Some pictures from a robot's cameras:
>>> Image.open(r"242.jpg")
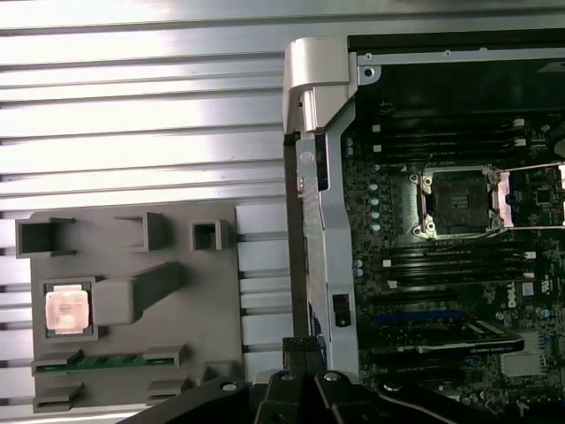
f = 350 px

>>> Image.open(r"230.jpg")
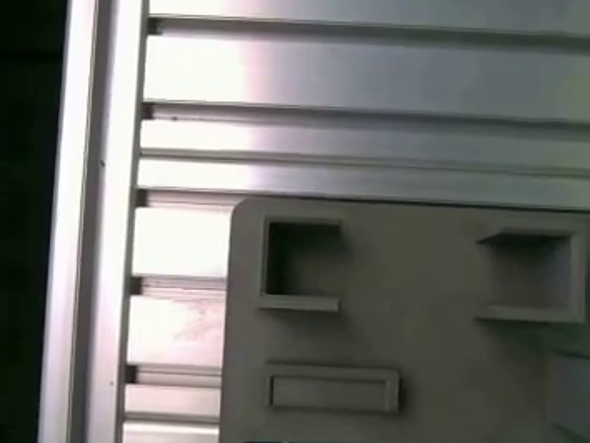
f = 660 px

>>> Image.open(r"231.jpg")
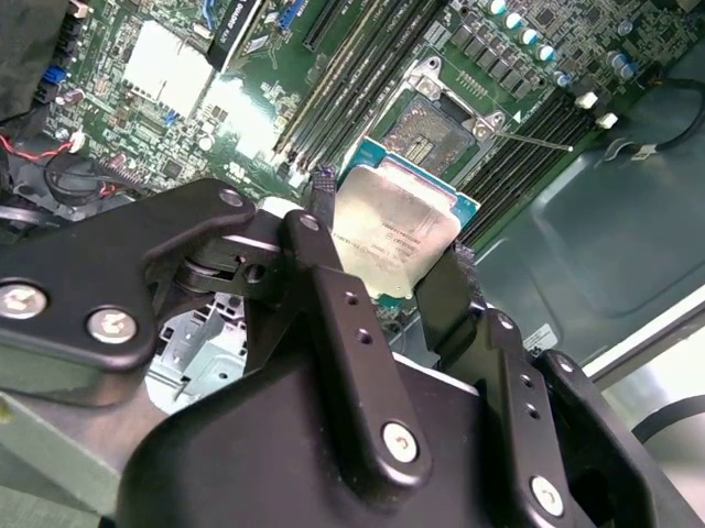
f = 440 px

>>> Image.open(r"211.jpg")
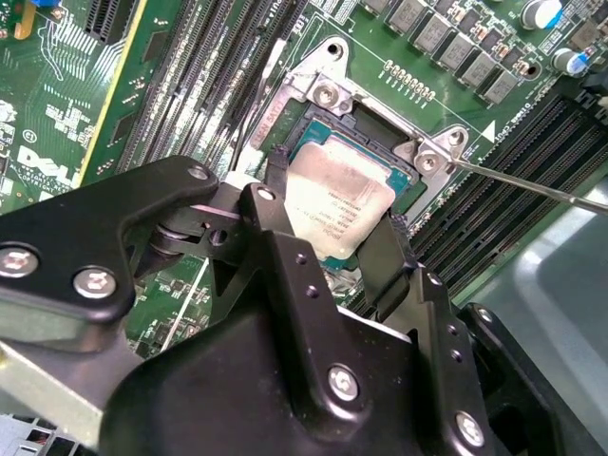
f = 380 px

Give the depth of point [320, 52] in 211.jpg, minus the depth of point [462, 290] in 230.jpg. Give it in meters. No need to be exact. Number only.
-0.16
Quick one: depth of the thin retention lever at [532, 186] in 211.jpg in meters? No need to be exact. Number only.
0.11
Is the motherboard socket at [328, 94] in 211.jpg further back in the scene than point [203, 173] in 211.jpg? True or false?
true
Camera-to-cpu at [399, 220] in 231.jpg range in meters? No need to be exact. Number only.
0.14
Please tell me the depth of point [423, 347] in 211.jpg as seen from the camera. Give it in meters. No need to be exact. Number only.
0.09
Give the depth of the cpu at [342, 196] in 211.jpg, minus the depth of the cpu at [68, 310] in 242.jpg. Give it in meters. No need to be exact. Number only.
-0.21
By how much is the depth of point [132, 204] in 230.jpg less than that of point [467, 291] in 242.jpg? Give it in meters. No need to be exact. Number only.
0.06
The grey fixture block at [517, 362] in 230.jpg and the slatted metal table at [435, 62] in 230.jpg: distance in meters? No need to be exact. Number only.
0.14
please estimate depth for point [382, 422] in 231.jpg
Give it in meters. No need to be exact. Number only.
0.06
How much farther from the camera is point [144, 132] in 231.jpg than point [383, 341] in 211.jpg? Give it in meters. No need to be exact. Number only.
0.21
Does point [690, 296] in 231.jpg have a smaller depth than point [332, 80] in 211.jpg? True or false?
false
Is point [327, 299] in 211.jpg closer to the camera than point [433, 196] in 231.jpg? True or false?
true
